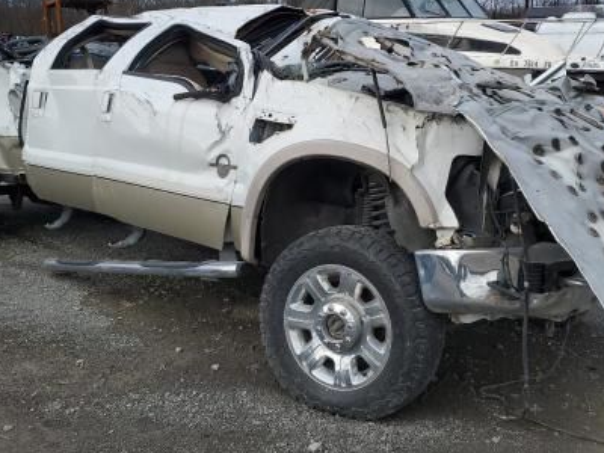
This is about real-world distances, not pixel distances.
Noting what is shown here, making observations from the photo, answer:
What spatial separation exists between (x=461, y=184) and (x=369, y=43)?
114 cm

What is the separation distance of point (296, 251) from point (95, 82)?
2.13 metres

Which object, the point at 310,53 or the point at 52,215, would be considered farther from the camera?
the point at 52,215

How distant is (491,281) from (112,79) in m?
2.83

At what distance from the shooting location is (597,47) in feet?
32.6

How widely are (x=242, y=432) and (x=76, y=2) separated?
12196 millimetres

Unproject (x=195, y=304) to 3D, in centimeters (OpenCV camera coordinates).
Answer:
(-69, 50, 522)

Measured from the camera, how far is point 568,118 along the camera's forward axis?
3.69 m

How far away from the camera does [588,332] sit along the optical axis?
4.76 meters

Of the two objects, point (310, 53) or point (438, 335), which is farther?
point (310, 53)

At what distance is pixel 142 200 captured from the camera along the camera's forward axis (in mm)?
4758

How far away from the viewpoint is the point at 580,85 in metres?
4.92

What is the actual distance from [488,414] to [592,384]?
0.71 meters

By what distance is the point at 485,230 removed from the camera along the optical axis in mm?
3388

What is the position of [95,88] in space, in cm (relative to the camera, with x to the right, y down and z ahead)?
(-131, -88, 506)

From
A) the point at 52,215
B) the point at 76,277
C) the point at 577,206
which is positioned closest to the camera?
the point at 577,206

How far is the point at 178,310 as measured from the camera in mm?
5114

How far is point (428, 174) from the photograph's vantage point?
343cm

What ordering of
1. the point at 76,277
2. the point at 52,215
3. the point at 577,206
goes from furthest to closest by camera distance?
the point at 52,215, the point at 76,277, the point at 577,206

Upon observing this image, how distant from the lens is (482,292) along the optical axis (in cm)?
326

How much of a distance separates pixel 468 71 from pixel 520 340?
1.61m

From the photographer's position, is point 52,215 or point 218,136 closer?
point 218,136

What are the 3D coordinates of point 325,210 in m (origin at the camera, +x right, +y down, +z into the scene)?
(0.13, -0.09, 4.48)
